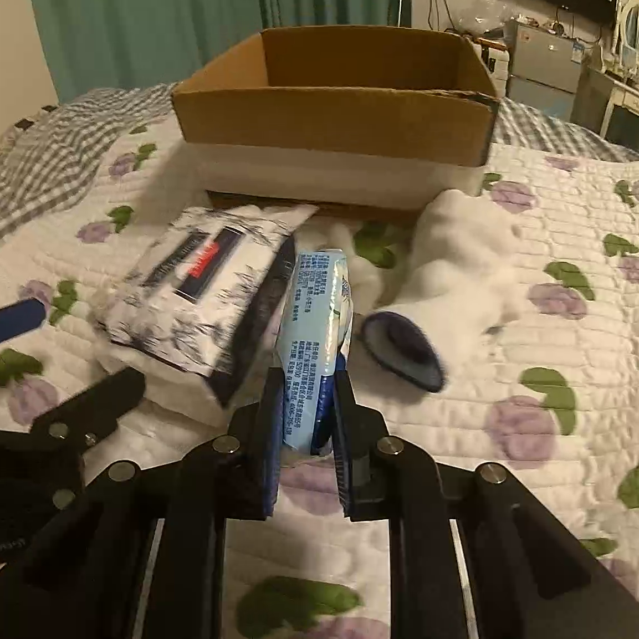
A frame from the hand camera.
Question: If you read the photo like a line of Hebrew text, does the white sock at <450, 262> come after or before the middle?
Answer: before

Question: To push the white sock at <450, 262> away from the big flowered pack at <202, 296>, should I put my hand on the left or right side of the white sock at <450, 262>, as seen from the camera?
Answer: left

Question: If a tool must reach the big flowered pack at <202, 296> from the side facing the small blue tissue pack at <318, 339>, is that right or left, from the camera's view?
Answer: right

